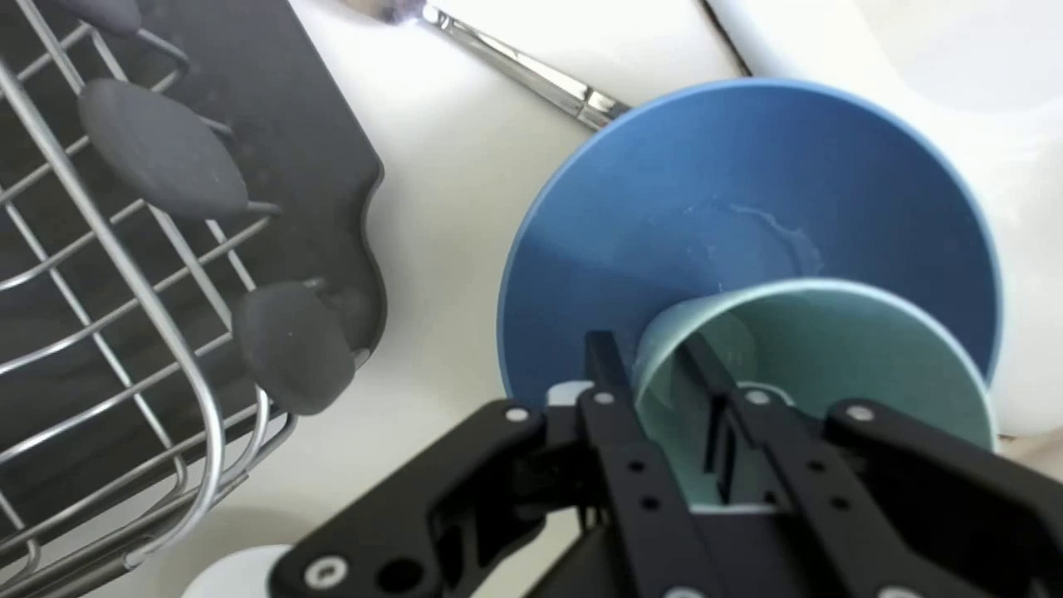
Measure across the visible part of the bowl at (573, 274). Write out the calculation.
Real size ≈ 15.3 cm
Opposite edges: (512, 246), (982, 224)
Size in the image = √((982 − 512)² + (246 − 224)²) = 471 px
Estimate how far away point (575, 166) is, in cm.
20.4
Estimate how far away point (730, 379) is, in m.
0.139
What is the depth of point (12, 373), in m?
0.272
